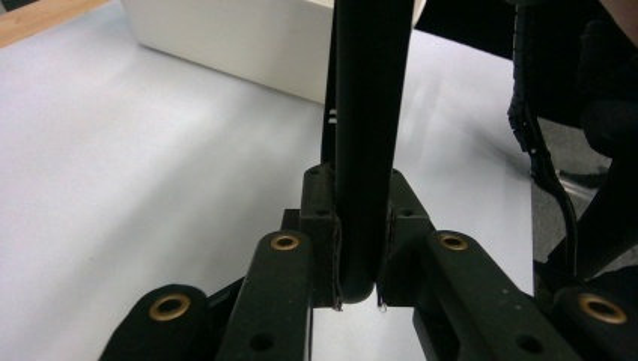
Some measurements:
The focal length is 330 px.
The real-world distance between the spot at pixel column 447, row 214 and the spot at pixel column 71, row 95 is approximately 332 millimeters.
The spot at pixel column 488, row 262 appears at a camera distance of 67 millimeters.
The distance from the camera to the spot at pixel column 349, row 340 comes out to 185 millimeters.
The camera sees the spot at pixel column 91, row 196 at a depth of 223 millimeters.
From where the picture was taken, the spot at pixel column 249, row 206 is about 234 millimeters away.
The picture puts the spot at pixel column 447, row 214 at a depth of 252 millimeters.
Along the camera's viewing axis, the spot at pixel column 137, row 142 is 259 millimeters out.
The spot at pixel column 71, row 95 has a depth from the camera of 283 millimeters.
